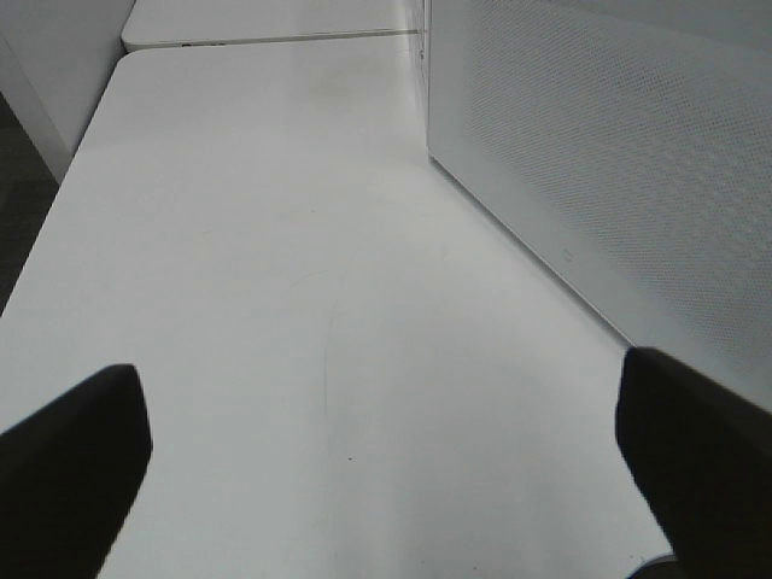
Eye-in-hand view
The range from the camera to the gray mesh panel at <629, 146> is 33.2 centimetres.
